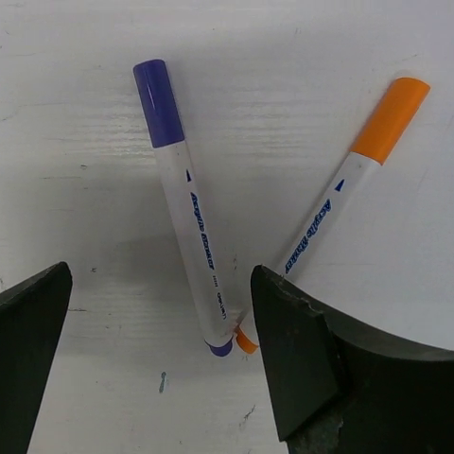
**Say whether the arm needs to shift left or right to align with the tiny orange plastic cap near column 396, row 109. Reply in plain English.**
In the photo, the tiny orange plastic cap near column 396, row 109 is found to the right of the gripper.

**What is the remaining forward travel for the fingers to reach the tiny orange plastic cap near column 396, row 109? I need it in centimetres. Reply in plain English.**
Only counting the approach direction, the tiny orange plastic cap near column 396, row 109 is forward of the fingertip plane by 3.7 cm.

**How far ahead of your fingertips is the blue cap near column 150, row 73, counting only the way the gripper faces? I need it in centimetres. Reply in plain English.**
Along the gripper's pointing direction, the blue cap near column 150, row 73 lies ahead of the fingertips by 4.7 cm.

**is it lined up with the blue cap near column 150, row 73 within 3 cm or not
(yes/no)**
No.

